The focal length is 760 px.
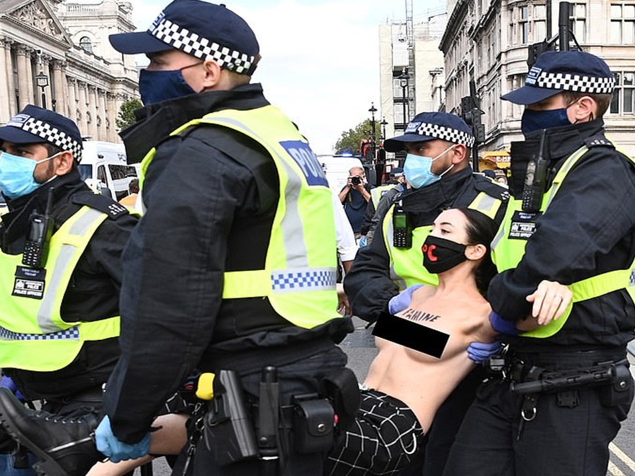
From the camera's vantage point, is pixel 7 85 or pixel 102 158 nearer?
pixel 102 158

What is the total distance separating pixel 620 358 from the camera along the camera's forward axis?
2.93 metres

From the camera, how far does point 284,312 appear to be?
211cm

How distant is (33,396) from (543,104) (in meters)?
2.41

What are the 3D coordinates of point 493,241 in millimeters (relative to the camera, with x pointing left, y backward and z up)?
(-756, -3312, -16)

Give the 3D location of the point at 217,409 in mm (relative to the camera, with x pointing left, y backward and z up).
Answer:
(268, -2040, -462)

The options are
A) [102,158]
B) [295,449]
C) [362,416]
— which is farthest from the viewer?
[102,158]

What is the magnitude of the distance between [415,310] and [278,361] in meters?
1.36

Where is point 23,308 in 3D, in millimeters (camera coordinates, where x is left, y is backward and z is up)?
(1167, -2980, -280)

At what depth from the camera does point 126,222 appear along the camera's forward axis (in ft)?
9.99

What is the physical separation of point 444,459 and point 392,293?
2.85 ft

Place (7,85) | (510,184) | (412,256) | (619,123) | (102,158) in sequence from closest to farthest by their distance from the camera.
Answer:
(510,184), (412,256), (102,158), (619,123), (7,85)

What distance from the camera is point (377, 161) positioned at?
28.3 metres

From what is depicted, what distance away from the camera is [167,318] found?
193 cm

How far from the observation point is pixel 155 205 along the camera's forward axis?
195 cm

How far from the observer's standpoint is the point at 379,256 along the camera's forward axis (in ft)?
14.1

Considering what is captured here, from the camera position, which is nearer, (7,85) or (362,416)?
(362,416)

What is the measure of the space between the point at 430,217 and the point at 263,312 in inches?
89.8

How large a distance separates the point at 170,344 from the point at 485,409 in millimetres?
1631

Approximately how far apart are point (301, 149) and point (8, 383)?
6.15 feet

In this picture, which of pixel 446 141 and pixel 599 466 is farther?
pixel 446 141

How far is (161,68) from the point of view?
227cm

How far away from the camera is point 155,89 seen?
2.29 m
